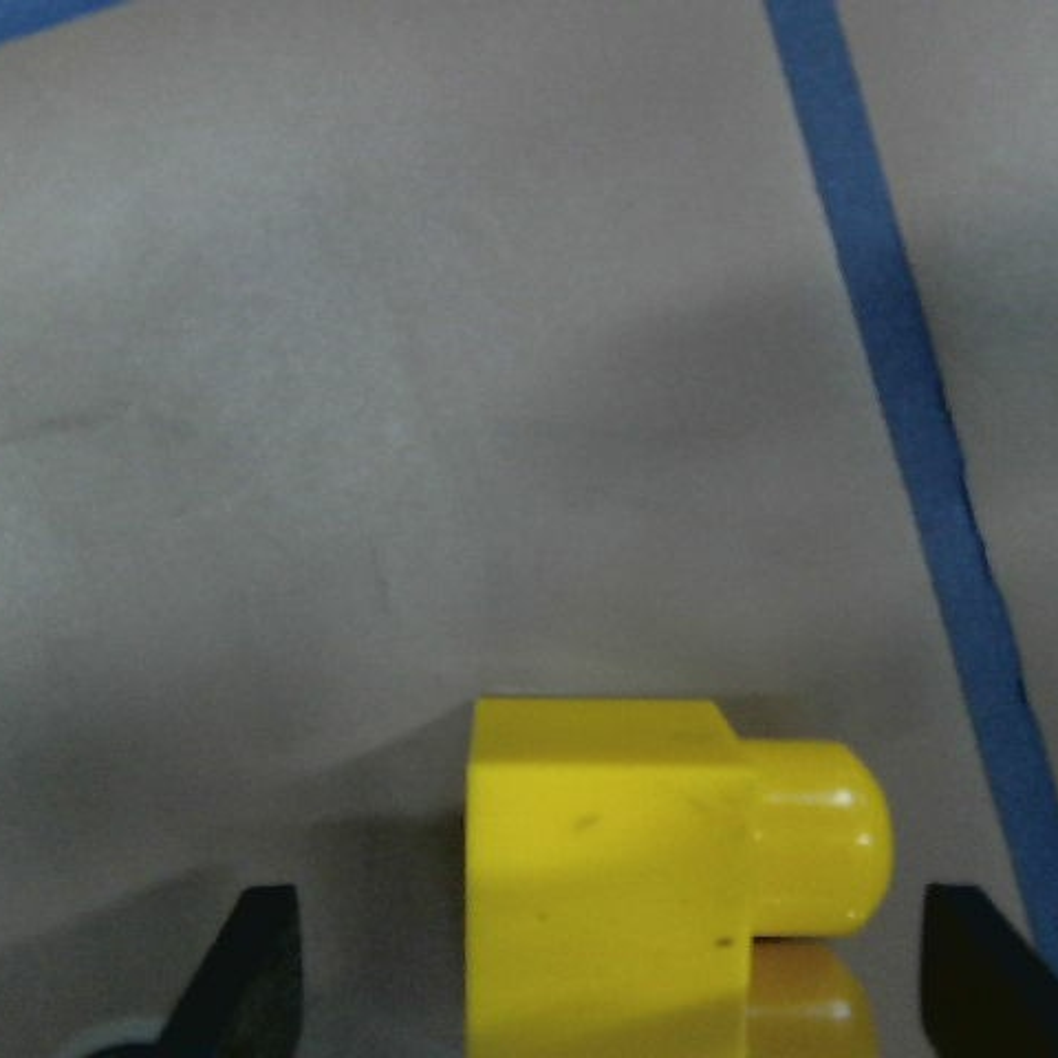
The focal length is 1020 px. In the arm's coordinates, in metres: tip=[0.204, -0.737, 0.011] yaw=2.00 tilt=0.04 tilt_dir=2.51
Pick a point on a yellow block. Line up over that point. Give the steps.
Yellow block: at (635, 884)
Where the gripper would land: (618, 899)
Gap right in the image ~ 0.000 m
Gap up in the image ~ 0.014 m
Image right, in the arm's axes = (cos(yaw), sin(yaw)) = (cos(2.00), sin(2.00)) = (-0.416, 0.909)
Image up, in the arm's axes = (-sin(yaw), cos(yaw)) = (-0.909, -0.416)
Move = gap right * image right + gap up * image up = 0.000 * (-0.416, 0.909) + 0.014 * (-0.909, -0.416) = (-0.013, -0.006) m
Target = tip + move = (0.204, -0.737) + (-0.013, -0.006) = (0.191, -0.743) m
Distance to move = sqrt((-0.013)**2 + (-0.006)**2) = 0.014 m
Lined up before the move (within 0.02 m)? 0.014 < 0.02, so yes
